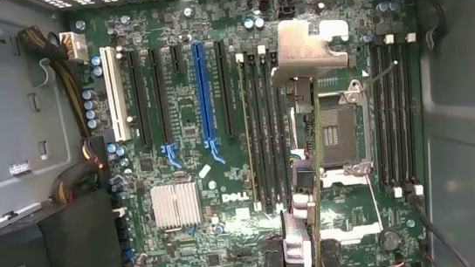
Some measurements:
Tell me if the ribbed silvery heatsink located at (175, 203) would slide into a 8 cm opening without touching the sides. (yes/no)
Yes
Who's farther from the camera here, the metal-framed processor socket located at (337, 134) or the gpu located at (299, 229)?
The metal-framed processor socket
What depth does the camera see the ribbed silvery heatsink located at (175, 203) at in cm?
Around 33.5 cm
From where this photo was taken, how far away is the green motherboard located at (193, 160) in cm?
Around 33.6 cm
